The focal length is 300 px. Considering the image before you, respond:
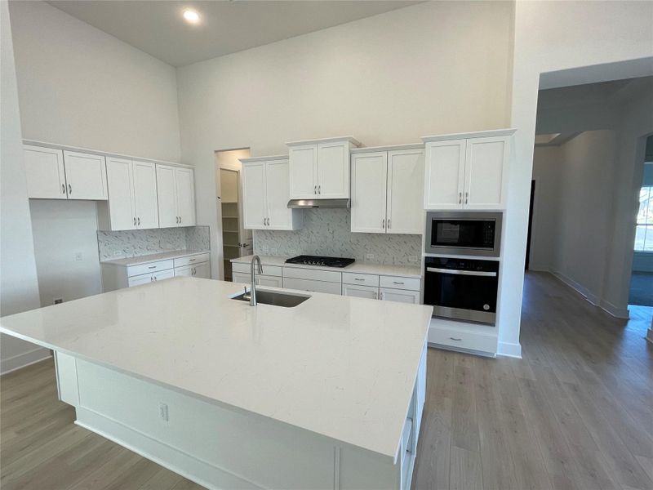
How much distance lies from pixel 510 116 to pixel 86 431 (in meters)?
4.43

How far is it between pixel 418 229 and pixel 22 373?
419 cm

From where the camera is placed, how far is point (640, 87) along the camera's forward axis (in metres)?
3.80

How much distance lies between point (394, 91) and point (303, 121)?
1.29 meters

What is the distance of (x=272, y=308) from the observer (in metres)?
2.03

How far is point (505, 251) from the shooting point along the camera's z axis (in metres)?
3.08

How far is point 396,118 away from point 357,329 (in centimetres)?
295

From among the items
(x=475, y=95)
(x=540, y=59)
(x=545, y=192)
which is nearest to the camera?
(x=540, y=59)

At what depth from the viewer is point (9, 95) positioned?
2.71 metres

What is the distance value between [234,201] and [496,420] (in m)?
5.14

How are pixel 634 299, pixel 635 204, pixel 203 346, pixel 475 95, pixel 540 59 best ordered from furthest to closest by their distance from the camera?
pixel 634 299 → pixel 635 204 → pixel 475 95 → pixel 540 59 → pixel 203 346

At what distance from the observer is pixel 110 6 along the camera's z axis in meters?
3.52

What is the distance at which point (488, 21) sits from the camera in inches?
127

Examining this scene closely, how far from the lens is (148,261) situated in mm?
4109

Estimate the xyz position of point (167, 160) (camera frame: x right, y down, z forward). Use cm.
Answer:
(-265, -141, 500)

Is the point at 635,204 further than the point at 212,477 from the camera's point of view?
Yes

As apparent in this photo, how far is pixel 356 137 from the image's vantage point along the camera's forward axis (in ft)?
12.8

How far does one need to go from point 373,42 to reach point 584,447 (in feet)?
14.3

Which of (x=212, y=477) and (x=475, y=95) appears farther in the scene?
(x=475, y=95)

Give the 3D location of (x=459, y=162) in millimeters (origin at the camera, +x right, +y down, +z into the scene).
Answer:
(1303, -814, 2945)

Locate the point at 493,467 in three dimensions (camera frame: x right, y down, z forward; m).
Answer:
(0.99, 1.32, 1.77)

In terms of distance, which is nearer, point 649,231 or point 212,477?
point 212,477

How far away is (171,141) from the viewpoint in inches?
197
